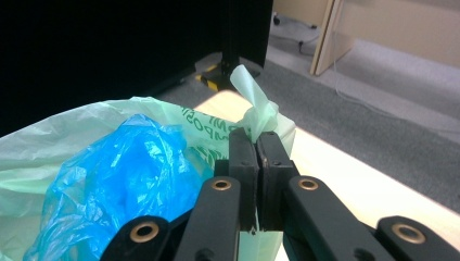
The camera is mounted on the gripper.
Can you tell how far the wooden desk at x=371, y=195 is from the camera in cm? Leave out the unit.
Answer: 35.2
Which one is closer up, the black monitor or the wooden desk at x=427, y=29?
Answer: black monitor
